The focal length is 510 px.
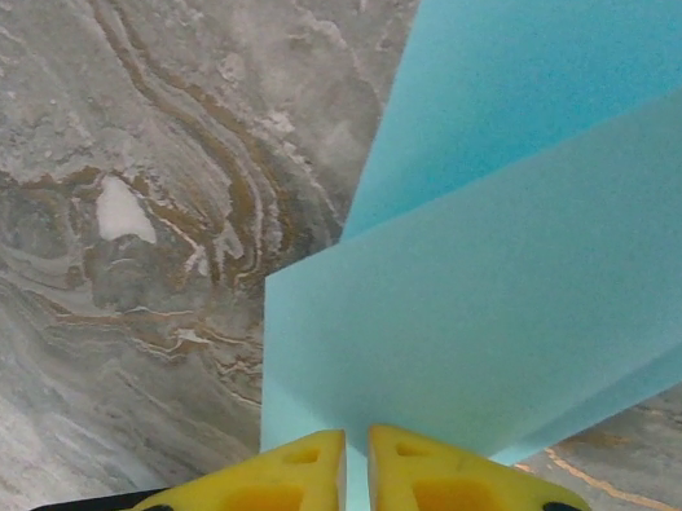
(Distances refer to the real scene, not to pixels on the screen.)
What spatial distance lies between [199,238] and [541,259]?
79mm

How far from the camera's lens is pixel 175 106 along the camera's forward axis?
0.12 meters

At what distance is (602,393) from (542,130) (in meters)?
0.05

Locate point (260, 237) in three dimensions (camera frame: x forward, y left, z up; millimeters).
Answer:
(114, 18, 4)

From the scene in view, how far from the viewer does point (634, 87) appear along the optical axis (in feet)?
0.23

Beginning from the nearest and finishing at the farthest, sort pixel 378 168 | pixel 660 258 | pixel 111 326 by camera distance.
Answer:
pixel 660 258
pixel 378 168
pixel 111 326

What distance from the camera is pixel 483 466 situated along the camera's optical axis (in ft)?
0.24

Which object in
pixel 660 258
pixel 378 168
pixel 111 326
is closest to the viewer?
pixel 660 258

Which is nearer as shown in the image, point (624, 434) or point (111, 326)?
point (624, 434)

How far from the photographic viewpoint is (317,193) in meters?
0.10

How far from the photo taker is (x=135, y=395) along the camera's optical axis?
156 millimetres

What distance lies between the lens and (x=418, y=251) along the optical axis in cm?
9.3

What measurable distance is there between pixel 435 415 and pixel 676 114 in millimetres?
65

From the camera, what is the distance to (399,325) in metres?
0.10

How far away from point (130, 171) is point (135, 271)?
1.08 inches

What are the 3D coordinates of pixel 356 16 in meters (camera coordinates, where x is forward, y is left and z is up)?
(0.089, -0.003, 0.042)

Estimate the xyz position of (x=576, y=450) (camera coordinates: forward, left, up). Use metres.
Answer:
(0.093, -0.044, -0.037)

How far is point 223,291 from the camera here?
0.408ft

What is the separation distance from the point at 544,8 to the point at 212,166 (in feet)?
0.24

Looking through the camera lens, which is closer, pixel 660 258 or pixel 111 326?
pixel 660 258

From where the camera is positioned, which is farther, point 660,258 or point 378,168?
point 378,168

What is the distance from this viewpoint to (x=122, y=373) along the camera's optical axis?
156 millimetres

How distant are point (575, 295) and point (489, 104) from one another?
0.113 feet
